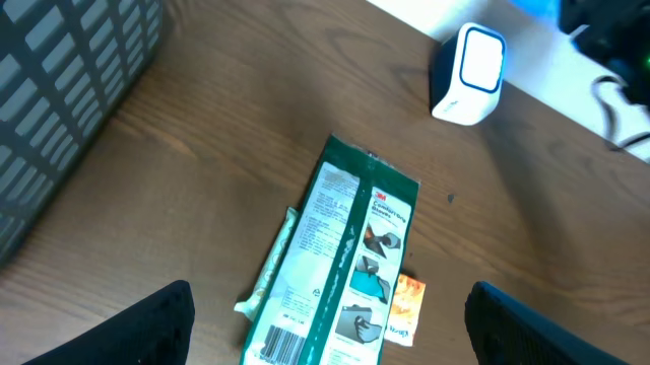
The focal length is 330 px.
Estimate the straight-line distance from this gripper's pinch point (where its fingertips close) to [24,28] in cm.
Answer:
19.3

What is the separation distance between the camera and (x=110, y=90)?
28.8 cm

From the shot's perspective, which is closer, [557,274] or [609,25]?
[609,25]

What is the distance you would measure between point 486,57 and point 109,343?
53.4cm

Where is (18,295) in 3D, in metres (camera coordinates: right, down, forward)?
(-0.269, 0.098, 0.285)

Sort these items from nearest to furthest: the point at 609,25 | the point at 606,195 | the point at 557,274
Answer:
1. the point at 609,25
2. the point at 557,274
3. the point at 606,195

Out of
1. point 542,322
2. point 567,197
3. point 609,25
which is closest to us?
point 542,322

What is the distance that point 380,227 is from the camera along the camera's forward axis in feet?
1.293

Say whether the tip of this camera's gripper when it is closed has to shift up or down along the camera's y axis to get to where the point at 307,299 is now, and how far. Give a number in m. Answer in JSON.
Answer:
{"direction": "down", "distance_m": 0.083}

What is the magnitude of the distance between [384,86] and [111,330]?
0.479 m

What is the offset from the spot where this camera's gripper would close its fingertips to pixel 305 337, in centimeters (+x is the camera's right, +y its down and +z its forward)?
(-2.1, 11.4, 22.0)

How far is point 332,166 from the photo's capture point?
1.349ft

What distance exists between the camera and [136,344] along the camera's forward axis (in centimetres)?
6.9

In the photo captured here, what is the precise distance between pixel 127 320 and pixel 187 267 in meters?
0.293

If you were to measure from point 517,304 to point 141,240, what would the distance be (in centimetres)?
34.3

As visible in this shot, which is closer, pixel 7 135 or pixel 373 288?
pixel 7 135

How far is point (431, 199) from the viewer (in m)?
0.468

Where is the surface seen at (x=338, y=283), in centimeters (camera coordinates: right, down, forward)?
(1.2, 10.5, 34.6)

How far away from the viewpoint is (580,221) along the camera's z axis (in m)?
0.571

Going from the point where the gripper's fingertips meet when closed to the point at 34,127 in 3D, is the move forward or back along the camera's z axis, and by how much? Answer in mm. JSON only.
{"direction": "forward", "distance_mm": 109}

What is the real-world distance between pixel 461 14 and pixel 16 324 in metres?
0.653

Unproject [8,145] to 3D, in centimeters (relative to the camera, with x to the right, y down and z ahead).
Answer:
(-18.6, -2.2, 19.0)

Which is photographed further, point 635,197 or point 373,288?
point 635,197

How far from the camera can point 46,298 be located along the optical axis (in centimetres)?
29.1

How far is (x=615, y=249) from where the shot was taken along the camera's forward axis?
58.5 cm

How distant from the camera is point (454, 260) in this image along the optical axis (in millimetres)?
456

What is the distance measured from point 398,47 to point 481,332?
0.513 m
